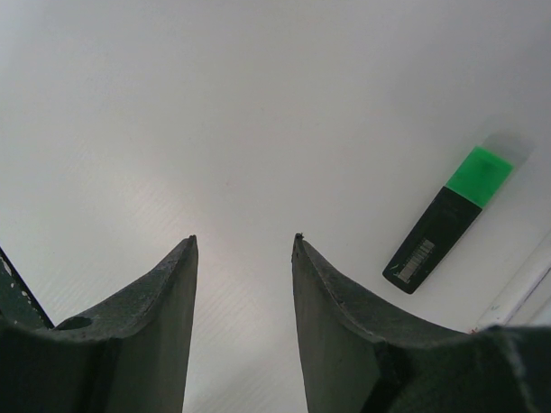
From this vantage point, how far off is the red-ended pen @ (535,267)?
A. 0.54 m
B. 0.25 m
Answer: B
Please compare pixel (129,71) and the thick black marker @ (427,243) and say which is nearer to the camera.
A. pixel (129,71)
B. the thick black marker @ (427,243)
Answer: B
Which is nearer in depth, pixel (547,247) or pixel (338,98)?
A. pixel (338,98)
B. pixel (547,247)
Answer: B
Let me check the distance from the thick black marker @ (427,243) to pixel (132,120).
A. 0.15 m
B. 0.26 m
Answer: B
What is the Euclidean distance between pixel (129,71) and the red-ended pen @ (535,267)?
A. 0.35 m
B. 0.22 m
Answer: A
